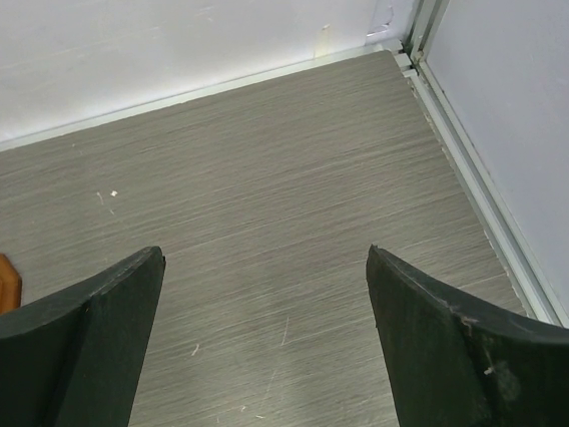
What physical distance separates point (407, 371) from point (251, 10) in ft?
1.46

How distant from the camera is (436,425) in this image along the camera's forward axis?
0.09m

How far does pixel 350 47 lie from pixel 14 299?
518mm

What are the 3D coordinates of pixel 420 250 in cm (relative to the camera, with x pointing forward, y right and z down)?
(42.4, 14.4, 3.9)

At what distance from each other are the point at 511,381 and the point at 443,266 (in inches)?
14.84

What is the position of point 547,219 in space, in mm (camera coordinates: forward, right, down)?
(427, 280, 6)

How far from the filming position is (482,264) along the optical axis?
0.41m

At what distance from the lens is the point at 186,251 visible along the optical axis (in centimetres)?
43.2

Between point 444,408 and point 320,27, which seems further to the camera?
point 320,27

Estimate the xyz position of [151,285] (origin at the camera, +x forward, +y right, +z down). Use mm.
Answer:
(136, -46, 25)

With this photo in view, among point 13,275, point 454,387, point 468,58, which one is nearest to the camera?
point 454,387

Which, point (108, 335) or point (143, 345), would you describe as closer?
point (108, 335)

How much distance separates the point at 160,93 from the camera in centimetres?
52.0

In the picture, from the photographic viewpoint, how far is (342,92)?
1.651ft

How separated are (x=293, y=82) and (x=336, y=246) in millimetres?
226

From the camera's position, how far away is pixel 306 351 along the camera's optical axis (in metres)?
0.39

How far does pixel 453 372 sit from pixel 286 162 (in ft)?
1.31

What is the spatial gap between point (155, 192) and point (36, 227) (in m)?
0.15

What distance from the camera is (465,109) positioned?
20.15 inches

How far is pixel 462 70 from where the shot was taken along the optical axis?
19.55 inches

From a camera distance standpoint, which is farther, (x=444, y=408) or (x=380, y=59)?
(x=380, y=59)

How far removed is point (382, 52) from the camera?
0.53 metres

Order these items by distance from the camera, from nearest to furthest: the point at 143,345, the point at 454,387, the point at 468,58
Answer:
the point at 454,387
the point at 143,345
the point at 468,58
